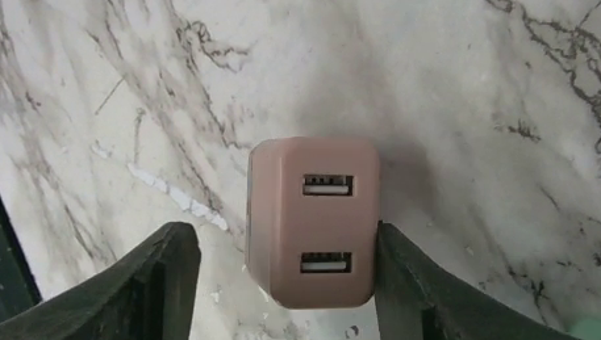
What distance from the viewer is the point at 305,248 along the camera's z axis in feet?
0.44

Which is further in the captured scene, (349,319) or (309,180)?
(349,319)

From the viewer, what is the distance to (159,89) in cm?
22.1

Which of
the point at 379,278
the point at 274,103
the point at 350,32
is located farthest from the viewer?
the point at 274,103

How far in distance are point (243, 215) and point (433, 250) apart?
7.4cm

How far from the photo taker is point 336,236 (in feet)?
0.45

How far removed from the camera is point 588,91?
129mm

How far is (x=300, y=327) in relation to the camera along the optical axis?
0.20m

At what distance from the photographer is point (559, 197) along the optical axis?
0.453 ft

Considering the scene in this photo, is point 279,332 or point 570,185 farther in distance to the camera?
point 279,332

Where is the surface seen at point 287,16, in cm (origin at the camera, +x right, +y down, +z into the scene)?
(-0.4, -4.8, 17.6)

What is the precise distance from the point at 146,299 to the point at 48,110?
8.08 inches

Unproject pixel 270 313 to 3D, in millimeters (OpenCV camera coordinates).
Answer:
(-11, 53, 211)

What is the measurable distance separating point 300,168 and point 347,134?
0.04 metres

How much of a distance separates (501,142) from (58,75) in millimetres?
207

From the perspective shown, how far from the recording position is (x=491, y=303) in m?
0.09

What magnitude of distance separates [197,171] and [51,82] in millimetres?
103

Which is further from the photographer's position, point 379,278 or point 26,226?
point 26,226

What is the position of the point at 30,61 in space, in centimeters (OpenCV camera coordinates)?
(-13.2, -5.3, 27.7)

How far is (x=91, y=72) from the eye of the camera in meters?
0.25

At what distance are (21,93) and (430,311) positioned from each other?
266 mm

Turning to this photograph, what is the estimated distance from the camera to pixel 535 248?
14.4 centimetres

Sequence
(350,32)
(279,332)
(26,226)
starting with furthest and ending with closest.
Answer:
(26,226) → (279,332) → (350,32)
